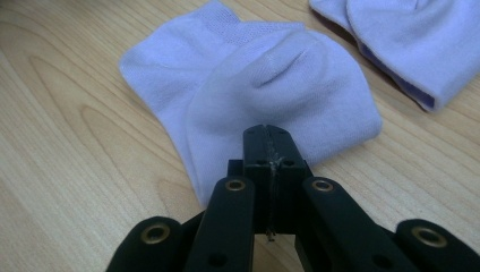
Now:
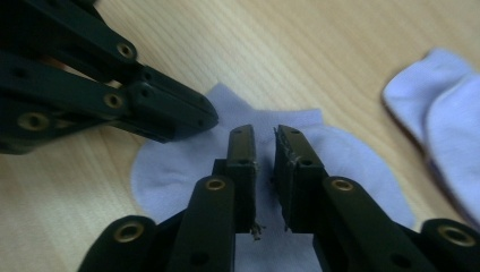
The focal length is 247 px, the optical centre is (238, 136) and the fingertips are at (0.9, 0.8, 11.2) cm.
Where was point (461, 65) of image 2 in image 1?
out of view
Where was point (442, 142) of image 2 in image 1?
[363, 20]
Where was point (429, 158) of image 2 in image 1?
[359, 41]
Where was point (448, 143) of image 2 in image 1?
[369, 19]
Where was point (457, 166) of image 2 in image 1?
[381, 37]
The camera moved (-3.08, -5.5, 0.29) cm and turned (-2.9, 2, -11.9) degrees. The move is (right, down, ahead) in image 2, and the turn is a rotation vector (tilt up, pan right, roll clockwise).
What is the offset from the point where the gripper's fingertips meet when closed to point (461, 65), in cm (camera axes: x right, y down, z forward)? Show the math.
Same point in image 1: out of view, so can't triangulate
Estimated depth ≈ 14.8 cm
Right of the camera = (x - centre x) × depth / focal length = (461 - 238) × 14.8 / 247 = 13.4 cm
Down from the camera = (y - centre y) × depth / focal length = (65 - 136) × 14.8 / 247 = -4.3 cm
From the fingertips = (right, down, depth) - fingertips = (13.4, -4.3, 14.8) - (0.9, 0.8, 11.2) = (12.5, -5.1, 3.6) cm
Between the fingers? no
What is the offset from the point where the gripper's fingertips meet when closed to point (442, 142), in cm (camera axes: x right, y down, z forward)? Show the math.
Same point in image 1: (363, 20)
Lens distortion: small
Without the rotation = (363, 20) rotated by (2.9, -2, 11.9) degrees = (377, 35)
Shift in y = 35 - 142 = -107 px
Pixels from centre = 35 - 136 = -101 px
Depth = (focal length × move down - pixels from centre × move ahead) / shift = (247 × (-5.5) - (-101) × 0.29) / (-107) = (-1358.5 - (-29.29)) / (-107) = -1329.21 / (-107) = 12.4 cm
Right of the camera = (x - centre x) × depth / focal length = (442 - 238) × 12.4 / 247 = 10.2 cm
Down from the camera = (y - centre y) × depth / focal length = (142 - 136) × 12.4 / 247 = 0.3 cm
From the fingertips = (right, down, depth) - fingertips = (10.2, 0.3, 12.4) - (0.9, 0.8, 11.2) = (9.3, -0.5, 1.2) cm
Between the fingers? no
